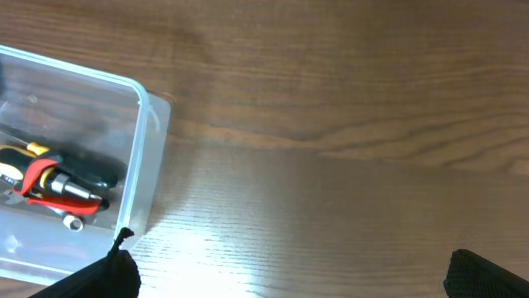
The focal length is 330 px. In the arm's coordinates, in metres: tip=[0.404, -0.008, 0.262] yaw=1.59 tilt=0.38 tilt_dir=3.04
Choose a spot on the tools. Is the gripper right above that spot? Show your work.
Tools: pixel (54, 179)
Spot straight below the gripper: (279, 176)
Gap right in the image ≈ -0.230 m
Gap up in the image ≈ 0.001 m
Image right, in the arm's axes = (cos(yaw), sin(yaw)) = (cos(1.59), sin(1.59)) = (-0.019, 1.000)
Image up, in the arm's axes = (-sin(yaw), cos(yaw)) = (-1.000, -0.019)
Move = gap right × image right + gap up × image up = -0.230 × (-0.019, 1.000) + 0.001 × (-1.000, -0.019) = (0.003, -0.230) m
Target = tip + move = (0.404, -0.008) + (0.003, -0.230) = (0.407, -0.238) m
Length of the move = √(0.003² + (-0.230)²) = 0.230 m
Lined up (within 0.02 m)? 0.230 ≥ 0.02, so no
